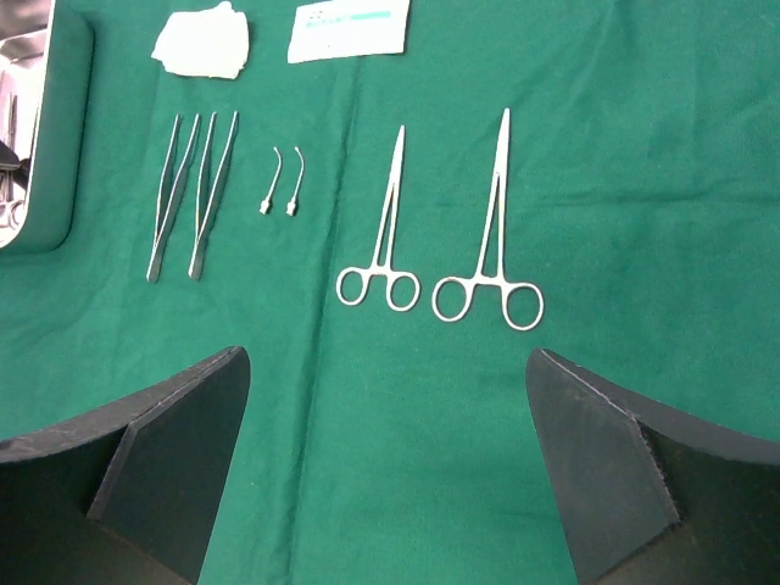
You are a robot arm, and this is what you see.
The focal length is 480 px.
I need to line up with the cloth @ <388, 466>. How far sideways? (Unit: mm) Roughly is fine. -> 3 millimetres to the right
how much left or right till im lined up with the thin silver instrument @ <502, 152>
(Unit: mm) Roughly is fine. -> 76 millimetres to the right
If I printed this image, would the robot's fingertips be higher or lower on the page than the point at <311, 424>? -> higher
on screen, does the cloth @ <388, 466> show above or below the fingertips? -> below
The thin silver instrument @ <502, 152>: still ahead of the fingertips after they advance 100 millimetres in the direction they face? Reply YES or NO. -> YES
